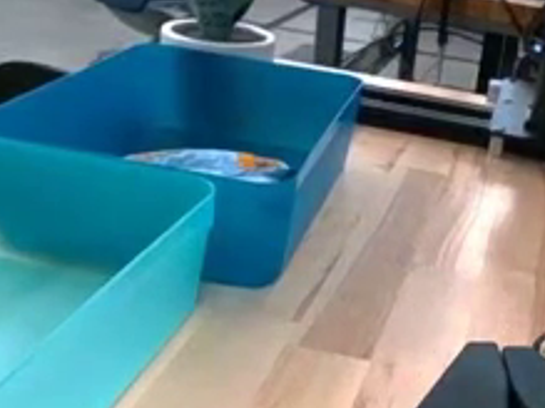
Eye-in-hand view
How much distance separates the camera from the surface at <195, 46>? 0.695 m.
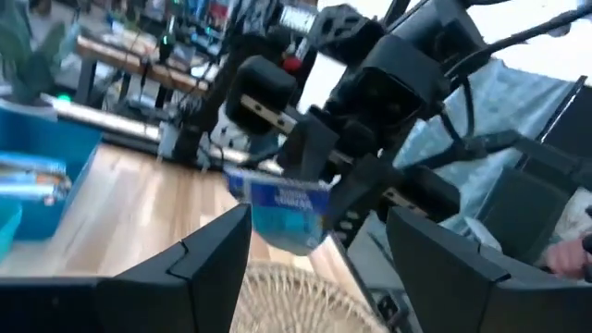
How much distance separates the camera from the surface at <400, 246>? 0.093 m.
